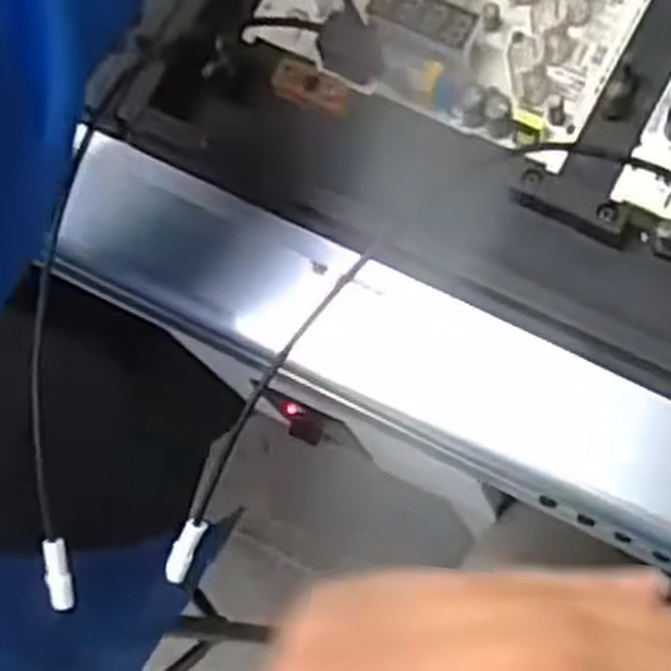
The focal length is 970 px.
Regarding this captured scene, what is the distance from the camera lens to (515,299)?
0.355m

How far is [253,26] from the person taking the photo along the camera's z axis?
42.1cm

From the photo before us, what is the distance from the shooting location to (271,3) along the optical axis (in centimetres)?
42.4

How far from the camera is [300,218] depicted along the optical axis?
0.399 m

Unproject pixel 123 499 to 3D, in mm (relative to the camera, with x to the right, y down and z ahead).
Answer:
(-132, 108, 639)

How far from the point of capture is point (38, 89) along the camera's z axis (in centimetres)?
29.6

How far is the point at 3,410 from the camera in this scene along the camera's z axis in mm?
604

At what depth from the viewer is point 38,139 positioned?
302mm

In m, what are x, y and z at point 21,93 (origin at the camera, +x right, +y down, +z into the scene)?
(-0.081, -0.061, 0.295)

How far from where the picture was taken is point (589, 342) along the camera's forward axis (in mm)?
346

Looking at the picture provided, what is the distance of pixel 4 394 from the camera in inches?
23.78

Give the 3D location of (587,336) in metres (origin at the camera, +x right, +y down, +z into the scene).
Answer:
(0.091, 0.000, 0.346)

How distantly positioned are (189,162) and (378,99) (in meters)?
0.077
